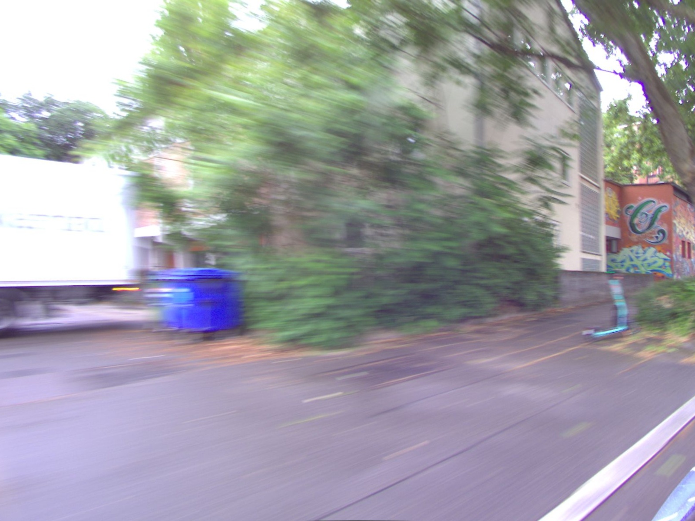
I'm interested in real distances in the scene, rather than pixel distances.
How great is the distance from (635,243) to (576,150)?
918cm

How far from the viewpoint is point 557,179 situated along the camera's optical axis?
49.0 feet

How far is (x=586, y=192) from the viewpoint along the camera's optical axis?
18398 mm

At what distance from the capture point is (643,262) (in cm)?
2210

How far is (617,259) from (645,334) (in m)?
18.5

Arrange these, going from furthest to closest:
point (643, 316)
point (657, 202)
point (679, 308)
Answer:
point (657, 202) → point (643, 316) → point (679, 308)

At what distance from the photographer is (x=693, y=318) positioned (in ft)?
24.9

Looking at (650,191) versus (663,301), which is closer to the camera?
(663,301)

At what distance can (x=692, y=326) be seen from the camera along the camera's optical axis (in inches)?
287

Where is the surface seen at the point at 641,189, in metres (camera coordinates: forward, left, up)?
(22.19, -16.74, 3.72)

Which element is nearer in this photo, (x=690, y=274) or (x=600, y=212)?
(x=690, y=274)

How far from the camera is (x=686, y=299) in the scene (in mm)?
8245

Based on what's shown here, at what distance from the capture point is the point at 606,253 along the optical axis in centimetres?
2352

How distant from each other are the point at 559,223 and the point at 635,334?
27.3ft

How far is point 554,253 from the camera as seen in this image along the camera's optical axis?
14.9 metres

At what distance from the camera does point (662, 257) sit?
2142 cm

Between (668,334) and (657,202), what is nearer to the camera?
(668,334)

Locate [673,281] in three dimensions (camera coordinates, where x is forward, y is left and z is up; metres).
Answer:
(9.53, -7.95, -0.48)

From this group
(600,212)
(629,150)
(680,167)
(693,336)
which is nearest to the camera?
(693,336)

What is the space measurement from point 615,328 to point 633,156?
71.0 ft

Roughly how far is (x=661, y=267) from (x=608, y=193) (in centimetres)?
466

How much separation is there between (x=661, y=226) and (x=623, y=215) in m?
1.89

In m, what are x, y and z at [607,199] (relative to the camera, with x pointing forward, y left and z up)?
(20.24, -13.48, 2.85)
